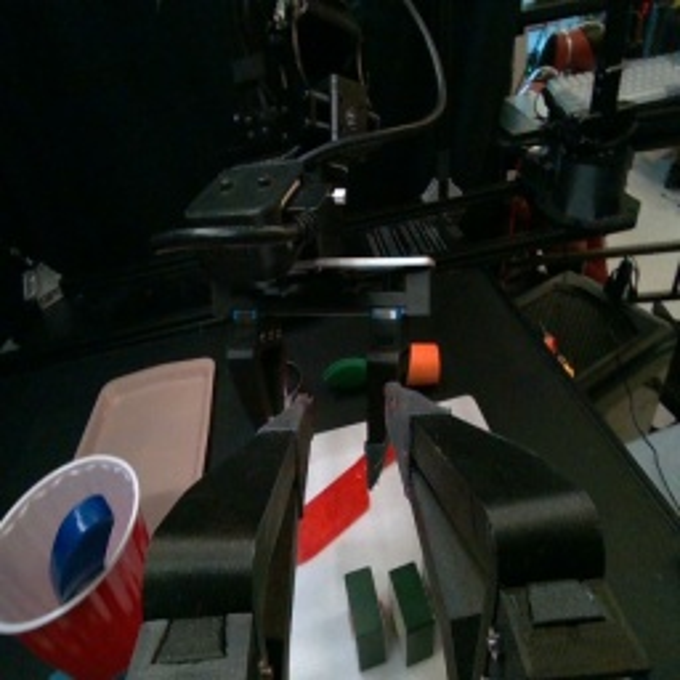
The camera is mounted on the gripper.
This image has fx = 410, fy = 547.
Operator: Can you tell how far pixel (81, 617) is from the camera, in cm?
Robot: About 22 centimeters.
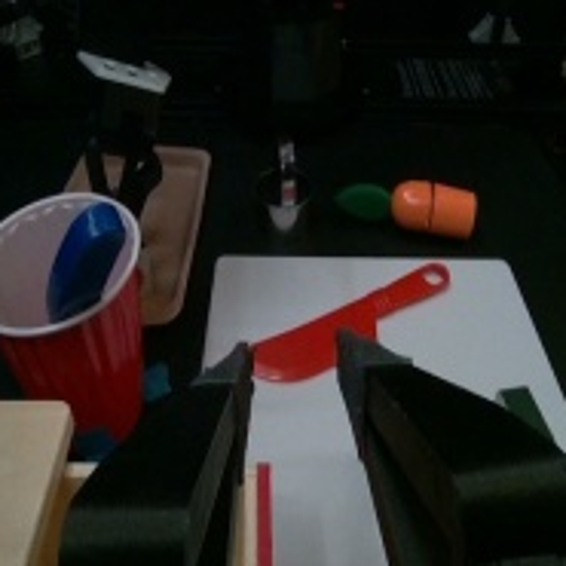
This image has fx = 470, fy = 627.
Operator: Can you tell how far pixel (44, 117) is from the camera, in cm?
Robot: About 55 centimeters.
